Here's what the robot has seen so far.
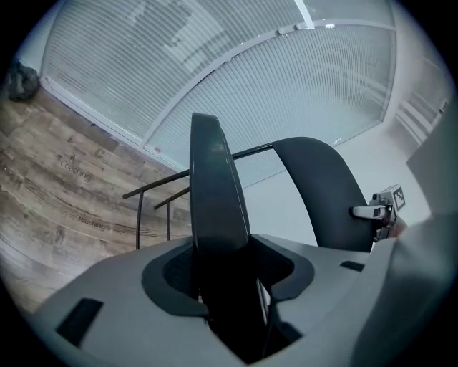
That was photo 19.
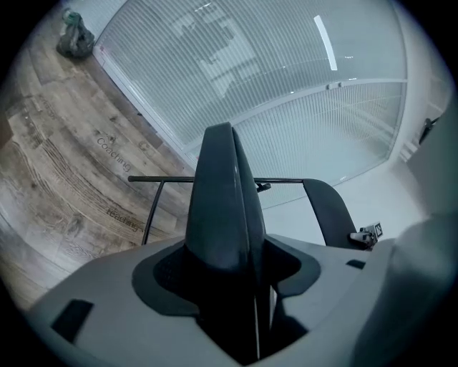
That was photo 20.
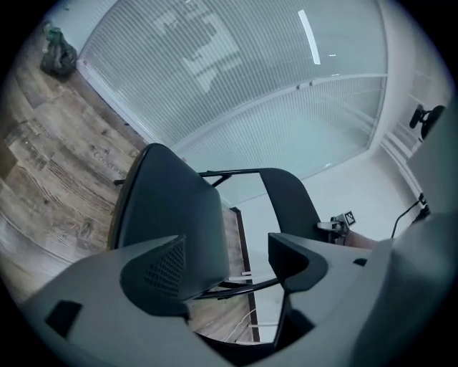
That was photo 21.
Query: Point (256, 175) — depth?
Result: 112.4 cm.
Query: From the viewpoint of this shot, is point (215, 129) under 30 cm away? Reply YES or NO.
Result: NO.
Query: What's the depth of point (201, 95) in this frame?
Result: 51.8 cm.
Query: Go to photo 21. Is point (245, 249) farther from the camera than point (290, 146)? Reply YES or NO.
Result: YES.
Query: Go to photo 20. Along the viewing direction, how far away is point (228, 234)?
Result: 8.8 cm.
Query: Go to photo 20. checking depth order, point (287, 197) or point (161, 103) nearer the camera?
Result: Point (161, 103).
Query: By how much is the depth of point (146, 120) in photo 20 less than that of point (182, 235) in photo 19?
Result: 17.8 cm.
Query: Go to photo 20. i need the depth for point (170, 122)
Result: 59.1 cm.
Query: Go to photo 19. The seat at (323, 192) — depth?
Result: 22.8 cm.
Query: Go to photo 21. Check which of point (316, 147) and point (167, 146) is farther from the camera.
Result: Point (316, 147).
